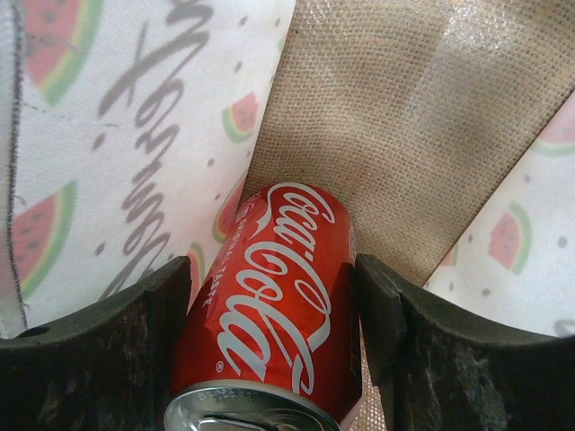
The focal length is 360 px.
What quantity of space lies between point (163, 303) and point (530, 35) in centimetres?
16.4

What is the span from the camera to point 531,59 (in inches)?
5.39

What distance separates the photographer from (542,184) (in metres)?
0.14

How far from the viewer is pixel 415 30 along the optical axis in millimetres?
139

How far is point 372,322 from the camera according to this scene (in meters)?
0.12

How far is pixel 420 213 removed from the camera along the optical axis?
18.0cm

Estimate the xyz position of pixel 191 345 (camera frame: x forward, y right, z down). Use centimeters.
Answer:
(10.4, -2.9, 3.8)

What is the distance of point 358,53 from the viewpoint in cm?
14.7

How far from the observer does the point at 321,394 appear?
9.5 centimetres

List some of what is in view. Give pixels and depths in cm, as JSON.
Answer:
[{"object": "cola can", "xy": [269, 269], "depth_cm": 11.8}, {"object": "canvas bag", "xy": [431, 118], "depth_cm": 15.5}]

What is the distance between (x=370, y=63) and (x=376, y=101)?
0.02 meters

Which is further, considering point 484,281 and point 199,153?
point 484,281

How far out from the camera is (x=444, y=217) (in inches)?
7.02

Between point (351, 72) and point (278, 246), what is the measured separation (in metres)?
0.08

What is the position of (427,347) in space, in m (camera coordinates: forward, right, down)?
(0.076, 0.030, 0.028)

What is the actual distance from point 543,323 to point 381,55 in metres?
0.12
